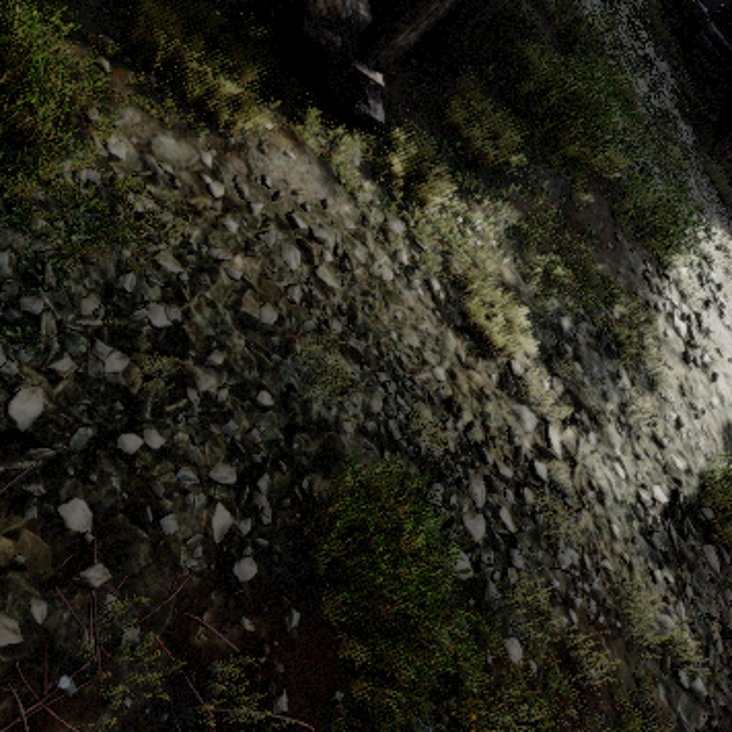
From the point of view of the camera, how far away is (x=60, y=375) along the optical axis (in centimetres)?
305

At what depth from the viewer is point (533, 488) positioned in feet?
18.3

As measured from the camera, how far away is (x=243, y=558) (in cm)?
341

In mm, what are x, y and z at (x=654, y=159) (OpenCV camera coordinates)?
(4779, -3518, 11238)

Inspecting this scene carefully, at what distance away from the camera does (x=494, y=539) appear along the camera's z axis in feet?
16.1

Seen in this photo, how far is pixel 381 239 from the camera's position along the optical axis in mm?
5445

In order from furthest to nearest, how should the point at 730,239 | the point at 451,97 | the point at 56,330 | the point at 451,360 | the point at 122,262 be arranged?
the point at 730,239, the point at 451,97, the point at 451,360, the point at 122,262, the point at 56,330

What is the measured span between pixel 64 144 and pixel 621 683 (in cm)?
528

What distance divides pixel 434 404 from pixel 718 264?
28.2 feet

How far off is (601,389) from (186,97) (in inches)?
200

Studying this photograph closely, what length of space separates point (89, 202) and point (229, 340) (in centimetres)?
113

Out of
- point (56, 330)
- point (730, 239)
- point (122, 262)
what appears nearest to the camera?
point (56, 330)

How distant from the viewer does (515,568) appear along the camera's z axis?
493cm

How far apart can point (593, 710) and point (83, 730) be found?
11.3 ft

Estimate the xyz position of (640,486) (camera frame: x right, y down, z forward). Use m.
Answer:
(2.58, 1.09, 6.91)

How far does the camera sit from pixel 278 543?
11.9 feet

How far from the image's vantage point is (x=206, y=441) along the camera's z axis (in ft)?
11.5

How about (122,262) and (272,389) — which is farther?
(272,389)

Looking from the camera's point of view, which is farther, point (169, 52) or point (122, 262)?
point (169, 52)

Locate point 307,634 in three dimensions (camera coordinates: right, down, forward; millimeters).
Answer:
(-319, 1323, 3538)

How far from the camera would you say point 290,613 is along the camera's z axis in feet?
11.4

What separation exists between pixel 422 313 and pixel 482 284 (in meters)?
1.17
